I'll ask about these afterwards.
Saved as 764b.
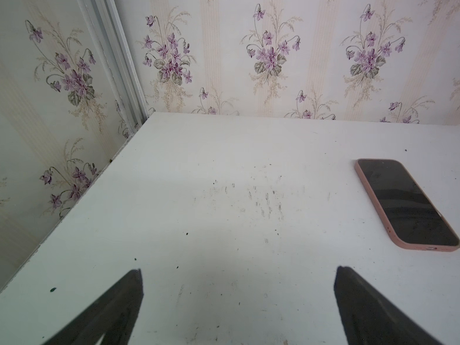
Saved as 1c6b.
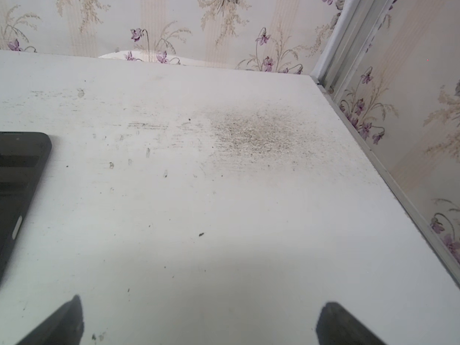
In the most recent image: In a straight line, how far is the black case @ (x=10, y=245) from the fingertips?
160 millimeters
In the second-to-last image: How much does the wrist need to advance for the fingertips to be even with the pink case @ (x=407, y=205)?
154 millimeters
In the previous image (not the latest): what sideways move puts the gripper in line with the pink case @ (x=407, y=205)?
231 millimeters to the right
